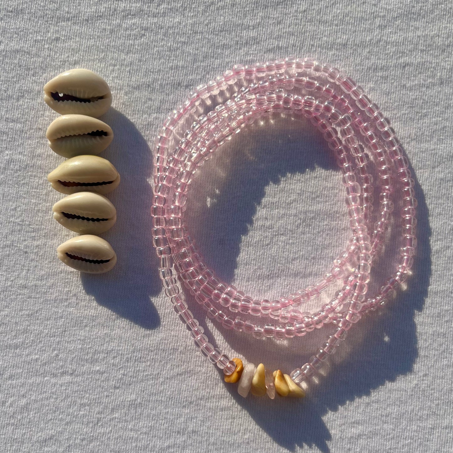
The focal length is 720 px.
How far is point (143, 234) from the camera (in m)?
0.230
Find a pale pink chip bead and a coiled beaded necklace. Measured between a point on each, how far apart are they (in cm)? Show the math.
Pale pink chip bead: at (246, 380), depth ≈ 21.8 cm
Coiled beaded necklace: at (360, 185), depth ≈ 22.7 cm
Offset in the image plane ≈ 6.9 cm
Depth offset = 22.7 − 21.8 = 0.9 cm
Total distance = √(offset in the image plane² + depth offset²) = √(6.9² + 0.9²) = 7.0 cm
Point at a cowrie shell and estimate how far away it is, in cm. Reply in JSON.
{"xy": [84, 175], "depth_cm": 21.8}
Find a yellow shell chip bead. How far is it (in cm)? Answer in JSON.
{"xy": [259, 381], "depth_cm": 21.6}
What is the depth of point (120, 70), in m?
0.235
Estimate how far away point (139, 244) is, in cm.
23.0
